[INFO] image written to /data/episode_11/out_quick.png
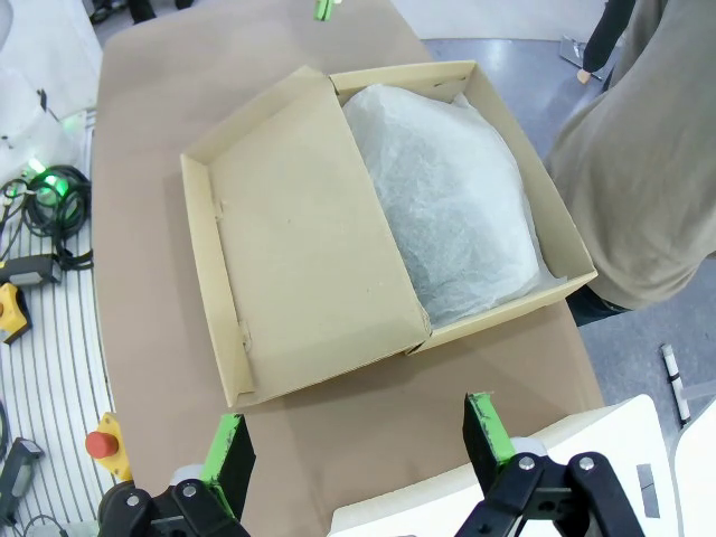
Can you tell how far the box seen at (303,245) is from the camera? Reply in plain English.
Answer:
The box seen at (303,245) lies at roughly 41.9 centimetres from the camera.
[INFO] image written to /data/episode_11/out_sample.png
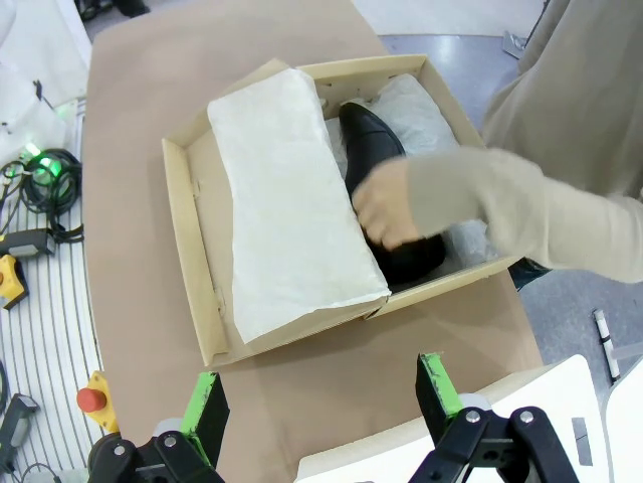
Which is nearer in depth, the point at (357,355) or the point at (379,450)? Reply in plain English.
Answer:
Of the two, the point at (357,355) and the point at (379,450), the one nearest the camera is the point at (379,450).
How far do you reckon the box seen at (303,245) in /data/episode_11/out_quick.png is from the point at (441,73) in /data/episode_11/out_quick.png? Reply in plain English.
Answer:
From the box seen at (303,245) in /data/episode_11/out_quick.png to the point at (441,73) in /data/episode_11/out_quick.png it is 30.2 centimetres.
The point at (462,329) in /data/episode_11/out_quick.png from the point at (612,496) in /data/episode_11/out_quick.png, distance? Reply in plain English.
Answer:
The direct distance between the point at (462,329) in /data/episode_11/out_quick.png and the point at (612,496) in /data/episode_11/out_quick.png works out to 31.6 centimetres.
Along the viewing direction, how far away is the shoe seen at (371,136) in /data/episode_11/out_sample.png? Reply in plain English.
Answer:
The shoe seen at (371,136) in /data/episode_11/out_sample.png has a depth from the camera of 45.2 centimetres.
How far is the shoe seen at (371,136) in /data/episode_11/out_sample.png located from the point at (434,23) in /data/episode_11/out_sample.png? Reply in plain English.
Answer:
The direct distance between the shoe seen at (371,136) in /data/episode_11/out_sample.png and the point at (434,23) in /data/episode_11/out_sample.png works out to 223.5 centimetres.
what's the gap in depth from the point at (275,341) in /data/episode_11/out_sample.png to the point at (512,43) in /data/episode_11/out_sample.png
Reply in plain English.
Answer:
Taking the point at (275,341) in /data/episode_11/out_sample.png as the reference, the point at (512,43) in /data/episode_11/out_sample.png is farther away by 173.8 centimetres.
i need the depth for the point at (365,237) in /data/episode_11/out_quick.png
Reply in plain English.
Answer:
The camera depth at the point at (365,237) in /data/episode_11/out_quick.png is 38.9 centimetres.
